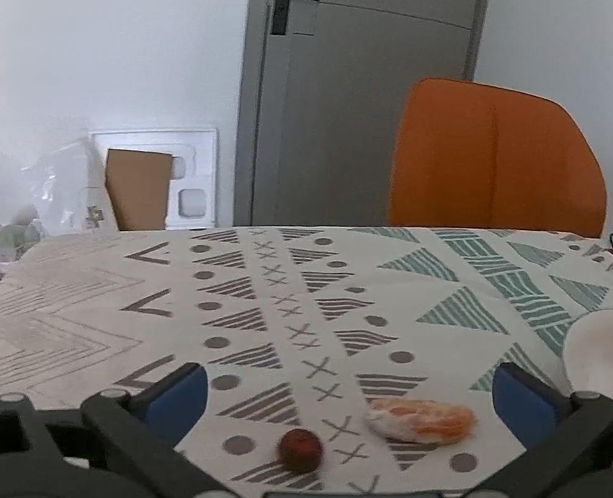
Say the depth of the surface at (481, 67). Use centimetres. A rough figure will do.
160 cm
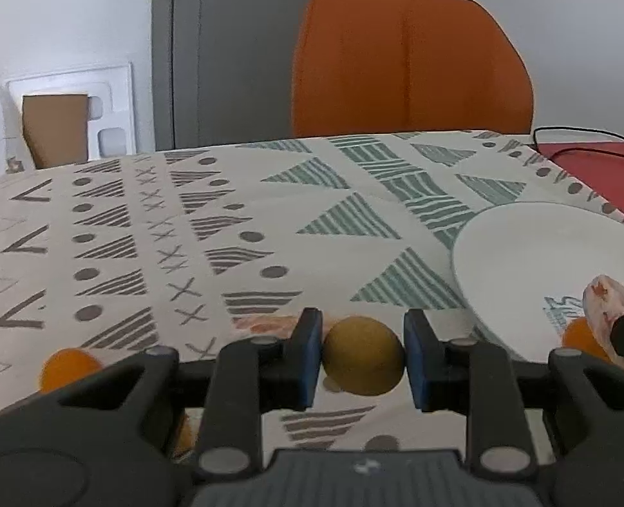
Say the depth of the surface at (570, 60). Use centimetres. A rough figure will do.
94 cm
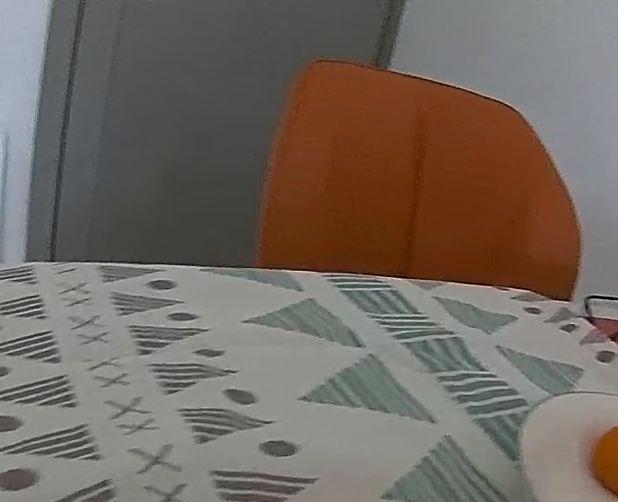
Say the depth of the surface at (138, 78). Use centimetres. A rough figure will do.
158 cm
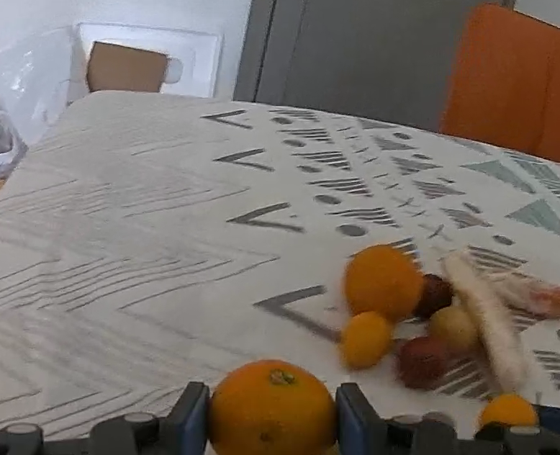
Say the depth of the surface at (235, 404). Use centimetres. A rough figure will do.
13 cm
